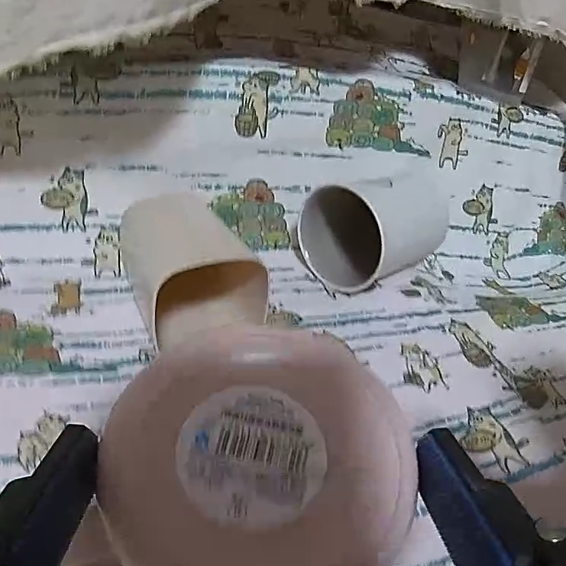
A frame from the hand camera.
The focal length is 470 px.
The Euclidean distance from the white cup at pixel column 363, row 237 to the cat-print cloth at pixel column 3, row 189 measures thirty centimetres.
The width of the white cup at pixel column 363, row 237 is seven centimetres.
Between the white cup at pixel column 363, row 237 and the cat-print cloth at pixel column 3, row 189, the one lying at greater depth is the white cup.
